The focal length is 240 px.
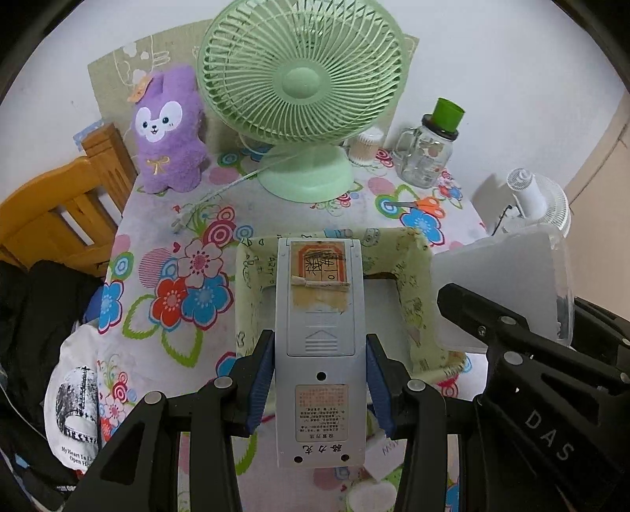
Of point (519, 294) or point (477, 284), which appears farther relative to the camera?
point (477, 284)

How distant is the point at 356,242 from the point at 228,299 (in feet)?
0.71

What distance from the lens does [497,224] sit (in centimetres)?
61.6

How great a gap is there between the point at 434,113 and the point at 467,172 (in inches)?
16.10

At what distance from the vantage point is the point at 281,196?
1.231 feet

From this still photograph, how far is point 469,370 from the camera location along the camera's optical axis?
0.28 m

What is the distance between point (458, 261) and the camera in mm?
112

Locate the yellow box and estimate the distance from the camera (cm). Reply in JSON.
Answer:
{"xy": [413, 299], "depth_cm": 26.2}

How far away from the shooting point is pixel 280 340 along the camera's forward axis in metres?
0.11

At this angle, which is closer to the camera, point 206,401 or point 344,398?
point 206,401

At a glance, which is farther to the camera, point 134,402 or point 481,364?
point 481,364

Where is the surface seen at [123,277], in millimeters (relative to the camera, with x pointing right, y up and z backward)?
(-293, -4, -279)

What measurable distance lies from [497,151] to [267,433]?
0.89 meters

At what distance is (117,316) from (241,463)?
0.835ft

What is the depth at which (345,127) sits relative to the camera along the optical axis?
23.5cm

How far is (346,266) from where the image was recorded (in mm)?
120

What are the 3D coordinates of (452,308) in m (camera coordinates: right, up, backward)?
(0.069, -0.017, -0.109)

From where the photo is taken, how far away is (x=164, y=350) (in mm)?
245

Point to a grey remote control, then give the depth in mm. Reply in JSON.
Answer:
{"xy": [319, 347], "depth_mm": 108}
